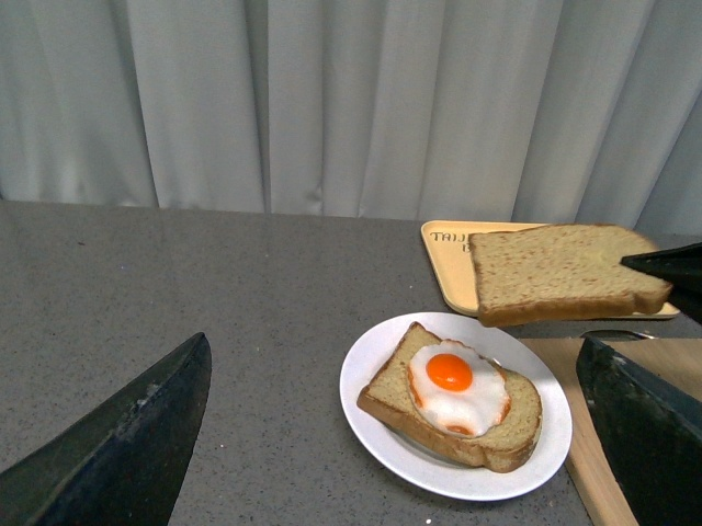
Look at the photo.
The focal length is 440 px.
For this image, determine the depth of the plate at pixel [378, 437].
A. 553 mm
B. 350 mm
B.

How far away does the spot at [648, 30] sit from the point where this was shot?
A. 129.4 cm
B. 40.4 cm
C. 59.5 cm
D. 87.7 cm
C.

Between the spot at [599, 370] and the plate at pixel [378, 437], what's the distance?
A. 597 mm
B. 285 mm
B.

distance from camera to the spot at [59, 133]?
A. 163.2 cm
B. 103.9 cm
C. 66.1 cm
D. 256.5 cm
C.

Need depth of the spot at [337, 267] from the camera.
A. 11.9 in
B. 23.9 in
B.

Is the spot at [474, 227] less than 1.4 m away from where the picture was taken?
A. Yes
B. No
A.

